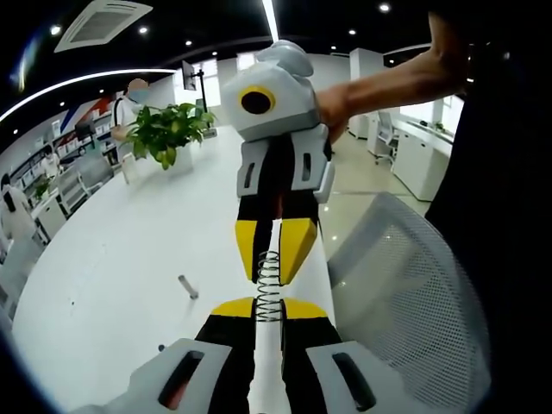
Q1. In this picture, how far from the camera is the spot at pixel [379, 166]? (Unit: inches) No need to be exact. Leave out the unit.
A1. 103

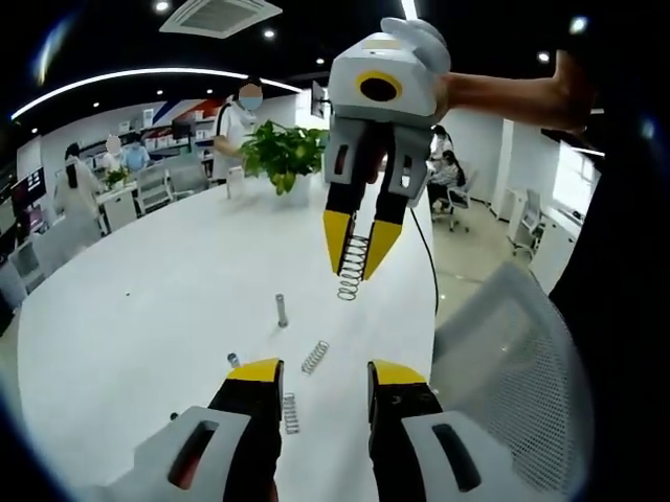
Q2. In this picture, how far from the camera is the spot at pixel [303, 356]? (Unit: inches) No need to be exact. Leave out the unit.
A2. 11

